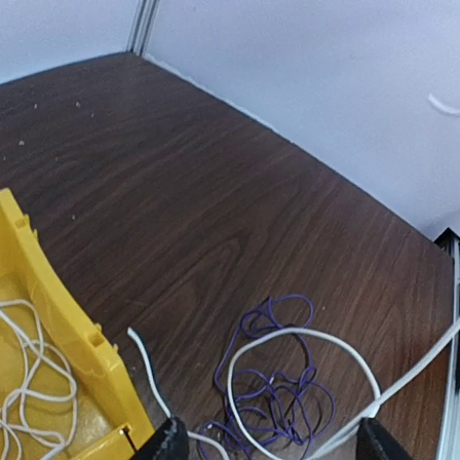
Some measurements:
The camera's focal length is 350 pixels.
Q1. The gripper needs to line up with the yellow bin near (x=33, y=258); what side-to-side move does that take? (in centimetres)
A1. left: 13.1

Q2. Give the along-axis distance from the fingertip plane to the yellow bin near (x=33, y=258). (in centimetres)
A2. 8.1

Q3. Operator here: in the gripper camera, should I jog up or down to aim at the yellow bin near (x=33, y=258)?
A3. up

